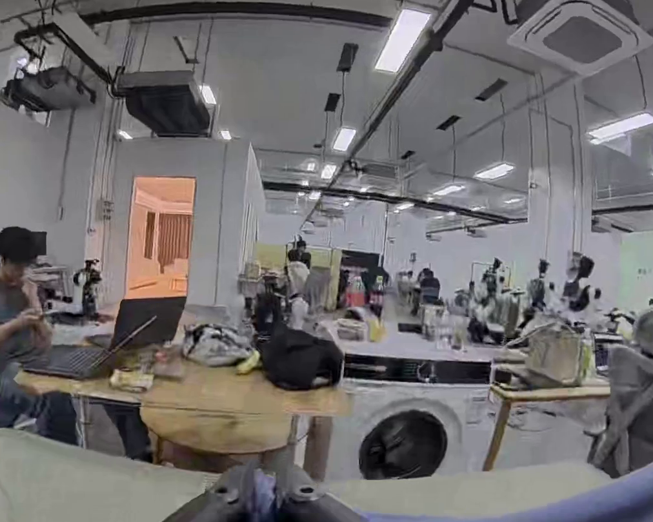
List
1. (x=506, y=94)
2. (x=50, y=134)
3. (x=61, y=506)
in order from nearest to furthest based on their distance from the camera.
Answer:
1. (x=61, y=506)
2. (x=50, y=134)
3. (x=506, y=94)

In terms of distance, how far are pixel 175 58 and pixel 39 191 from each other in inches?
149.74

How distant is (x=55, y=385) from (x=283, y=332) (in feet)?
2.369

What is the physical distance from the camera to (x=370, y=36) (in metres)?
5.807

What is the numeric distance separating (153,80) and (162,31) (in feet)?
6.506

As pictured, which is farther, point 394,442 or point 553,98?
point 553,98

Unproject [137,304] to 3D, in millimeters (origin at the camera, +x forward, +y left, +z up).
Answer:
(1128, 641, -139)

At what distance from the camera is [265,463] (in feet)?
3.674

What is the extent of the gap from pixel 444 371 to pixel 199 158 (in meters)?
5.612

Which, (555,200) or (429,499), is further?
(555,200)

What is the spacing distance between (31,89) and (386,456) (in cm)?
588.6

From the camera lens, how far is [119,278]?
5.432 m

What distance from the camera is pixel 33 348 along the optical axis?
129.3cm

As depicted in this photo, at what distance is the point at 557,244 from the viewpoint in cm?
585.8

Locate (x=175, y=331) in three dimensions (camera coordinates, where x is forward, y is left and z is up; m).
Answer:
(1.320, 0.581, -0.270)

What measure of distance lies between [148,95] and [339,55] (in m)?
3.850

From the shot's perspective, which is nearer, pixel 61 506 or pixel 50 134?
pixel 61 506

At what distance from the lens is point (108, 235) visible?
5376 millimetres

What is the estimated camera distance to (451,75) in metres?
6.837

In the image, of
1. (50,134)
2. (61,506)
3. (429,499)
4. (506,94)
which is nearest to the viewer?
(61,506)

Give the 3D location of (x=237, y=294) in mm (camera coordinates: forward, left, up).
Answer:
(5897, 1453, -549)

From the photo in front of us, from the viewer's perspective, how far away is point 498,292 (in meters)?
6.165

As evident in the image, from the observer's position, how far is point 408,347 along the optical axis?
1.313 m
